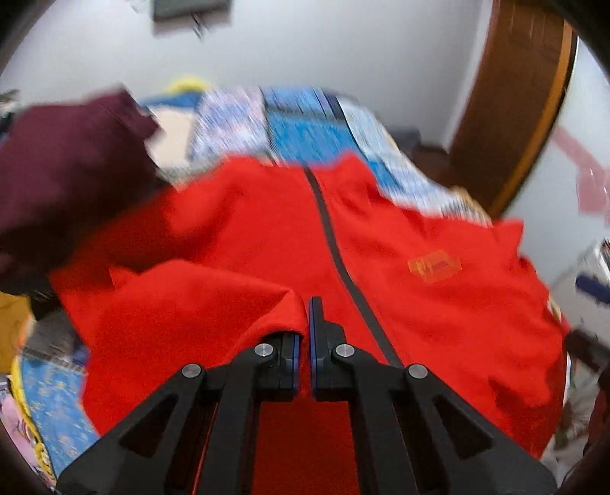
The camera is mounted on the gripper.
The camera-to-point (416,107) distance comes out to 1465 mm.
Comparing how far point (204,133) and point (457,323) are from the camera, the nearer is point (457,323).
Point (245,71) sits 973 mm from the camera.
